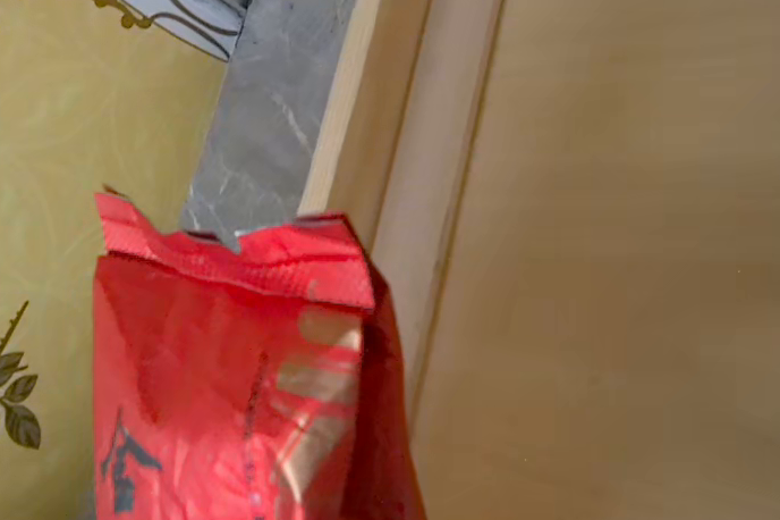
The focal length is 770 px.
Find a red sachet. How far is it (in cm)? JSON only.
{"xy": [260, 503], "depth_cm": 9.7}
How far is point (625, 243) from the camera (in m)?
0.132
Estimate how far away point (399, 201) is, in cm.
16.9
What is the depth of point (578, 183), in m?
0.141
